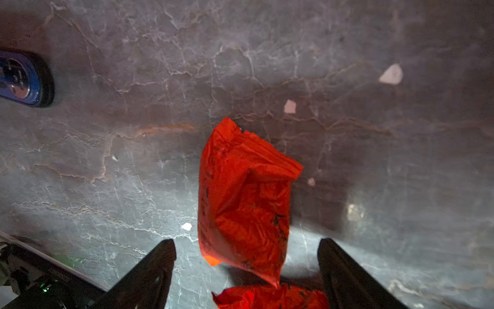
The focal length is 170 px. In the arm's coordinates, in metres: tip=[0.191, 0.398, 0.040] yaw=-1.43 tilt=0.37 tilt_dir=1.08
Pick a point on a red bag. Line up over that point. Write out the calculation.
Red bag: pixel (243, 200)
Spot straight below the gripper: (245, 251)
Error right in the picture ≈ -0.002 m
Error up in the picture ≈ 0.027 m
Picture right, in the arm's axes = (cos(yaw), sin(yaw)) = (cos(-1.43), sin(-1.43)) = (0.140, -0.990)
Picture up, in the arm's axes = (-sin(yaw), cos(yaw)) = (0.990, 0.140)
Move = error right × picture right + error up × picture up = -0.002 × (0.140, -0.990) + 0.027 × (0.990, 0.140) = (0.026, 0.006) m
New position = tip + move = (0.191, 0.398) + (0.026, 0.006) = (0.217, 0.404) m
Distance to move = √(0.026² + 0.006²) = 0.027 m
Lined up to begin with (within 0.02 m)? 0.027 ≥ 0.02, so no
